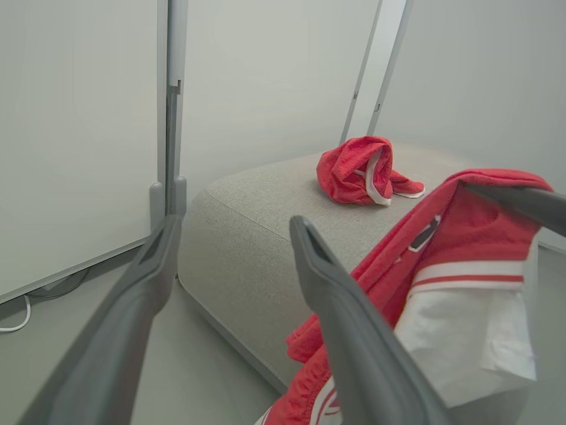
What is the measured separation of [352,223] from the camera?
45.4cm

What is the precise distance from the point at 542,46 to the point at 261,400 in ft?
4.426

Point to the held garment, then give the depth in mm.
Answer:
(457, 284), 191 mm

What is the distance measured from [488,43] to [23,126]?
1.438m

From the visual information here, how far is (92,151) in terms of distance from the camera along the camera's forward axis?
22.10 inches

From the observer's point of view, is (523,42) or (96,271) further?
(523,42)

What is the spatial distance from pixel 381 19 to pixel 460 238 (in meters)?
1.432

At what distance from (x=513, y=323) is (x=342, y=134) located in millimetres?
1485

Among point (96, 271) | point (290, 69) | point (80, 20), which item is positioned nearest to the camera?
point (80, 20)

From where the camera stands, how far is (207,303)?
0.549 metres

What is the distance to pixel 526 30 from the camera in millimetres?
1014

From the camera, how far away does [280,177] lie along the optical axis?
0.580m

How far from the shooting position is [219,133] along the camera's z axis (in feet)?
2.790

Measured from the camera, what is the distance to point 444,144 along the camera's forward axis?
4.216 ft

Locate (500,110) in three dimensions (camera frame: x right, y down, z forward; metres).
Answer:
(0.793, -0.373, 1.126)

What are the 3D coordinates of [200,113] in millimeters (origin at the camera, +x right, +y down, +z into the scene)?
(-225, -272, 763)

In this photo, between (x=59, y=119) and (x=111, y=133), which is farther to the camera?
(x=111, y=133)

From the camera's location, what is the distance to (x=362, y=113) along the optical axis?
4.928 ft
